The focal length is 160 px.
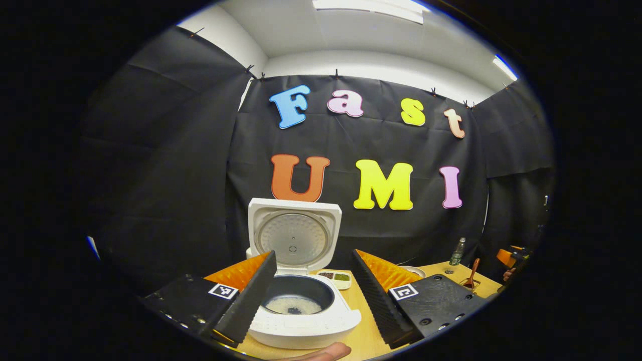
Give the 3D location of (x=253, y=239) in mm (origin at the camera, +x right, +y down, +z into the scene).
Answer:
(-168, 161, 349)

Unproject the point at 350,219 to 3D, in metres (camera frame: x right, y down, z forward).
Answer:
(0.154, 0.217, 0.794)

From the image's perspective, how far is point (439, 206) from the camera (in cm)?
74.4

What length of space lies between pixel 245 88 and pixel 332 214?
3.408ft

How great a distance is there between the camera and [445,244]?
0.717 metres

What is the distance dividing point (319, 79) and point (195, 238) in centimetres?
129.1

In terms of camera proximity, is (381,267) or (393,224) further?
(393,224)

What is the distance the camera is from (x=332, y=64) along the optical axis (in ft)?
3.115

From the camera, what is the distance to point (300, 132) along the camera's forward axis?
0.859 meters

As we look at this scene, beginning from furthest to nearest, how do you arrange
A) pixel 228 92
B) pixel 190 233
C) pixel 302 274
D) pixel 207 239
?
pixel 228 92 > pixel 207 239 > pixel 190 233 > pixel 302 274

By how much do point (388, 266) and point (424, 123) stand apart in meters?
1.085

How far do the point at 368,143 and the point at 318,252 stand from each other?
703mm

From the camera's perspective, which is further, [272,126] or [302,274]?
[272,126]

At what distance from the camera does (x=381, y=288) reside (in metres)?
0.070

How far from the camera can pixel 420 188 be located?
78.6cm

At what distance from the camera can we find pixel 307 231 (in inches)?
14.82

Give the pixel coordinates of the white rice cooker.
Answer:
(301, 321)

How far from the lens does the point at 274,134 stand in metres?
0.852
